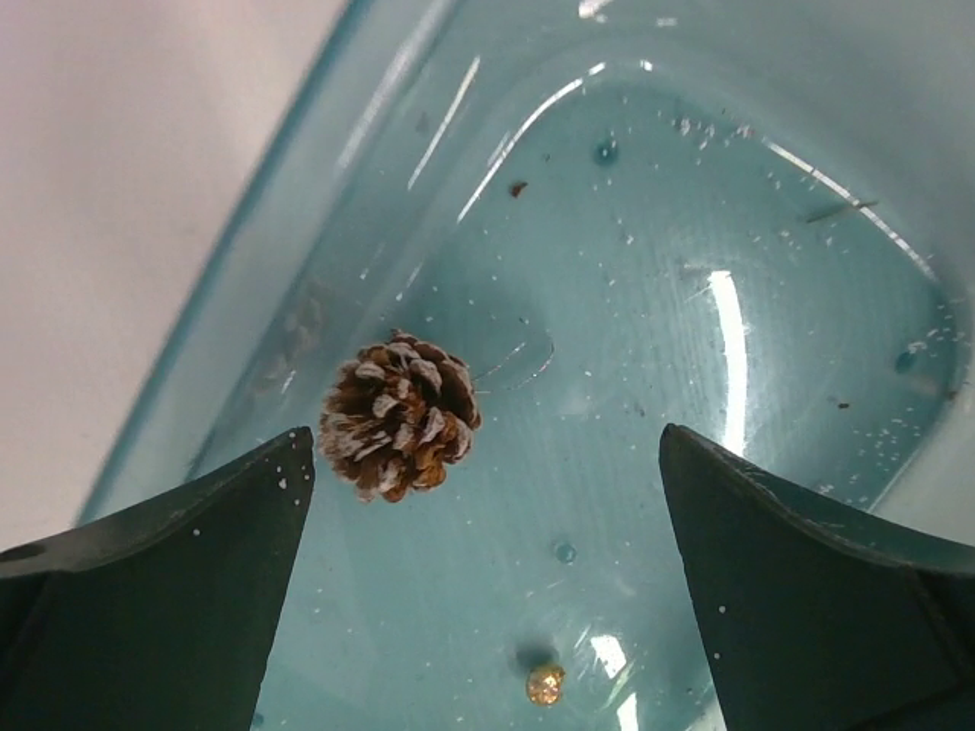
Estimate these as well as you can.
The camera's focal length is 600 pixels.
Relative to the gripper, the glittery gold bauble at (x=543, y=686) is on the right.
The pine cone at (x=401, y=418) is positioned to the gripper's left.
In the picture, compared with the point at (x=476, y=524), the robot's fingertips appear higher.
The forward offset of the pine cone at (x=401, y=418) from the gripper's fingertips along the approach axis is 0.008 meters.
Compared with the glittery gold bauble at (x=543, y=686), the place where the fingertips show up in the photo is higher.
